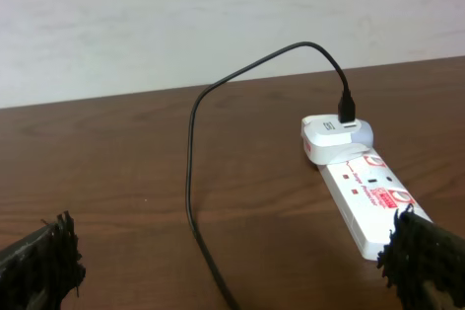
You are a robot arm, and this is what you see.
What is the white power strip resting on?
The power strip is resting on a brown wooden surface.
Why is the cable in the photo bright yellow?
It isn't yellow; the cable is black.
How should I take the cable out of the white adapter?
Hold the adapter steady and pull the connector straight out by its plug end, not by the cord.
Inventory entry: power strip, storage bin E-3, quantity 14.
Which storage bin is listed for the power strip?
Bin E-3
Find: distance between gripper tips and the spot @ (x=367, y=192).
246 millimeters
